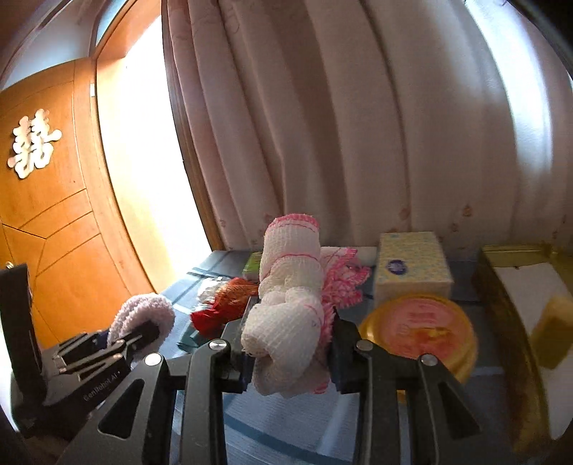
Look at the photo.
Report the depth value at point (183, 231). Answer in metres. Reply in plain English.

The camera is 1.175 metres from point (183, 231).

Which one is farther, camera-wise: the round yellow tin or point (197, 399)? Reply in plain English.

I think the round yellow tin.

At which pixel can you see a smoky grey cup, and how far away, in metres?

I can't find the smoky grey cup in this picture.

Find a curtain. Give the pixel, then the depth in metres.

(340, 125), 0.268 metres

